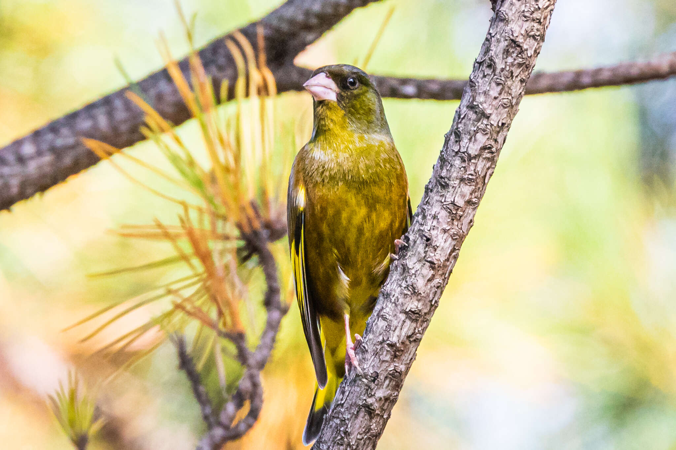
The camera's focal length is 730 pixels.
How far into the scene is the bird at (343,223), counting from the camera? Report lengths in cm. That's 27.3 centimetres.
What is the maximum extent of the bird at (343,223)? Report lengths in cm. About 14.5 centimetres.
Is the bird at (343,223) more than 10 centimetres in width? Nope.
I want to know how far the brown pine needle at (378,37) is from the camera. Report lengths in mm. Somewhere near 312 millimetres.
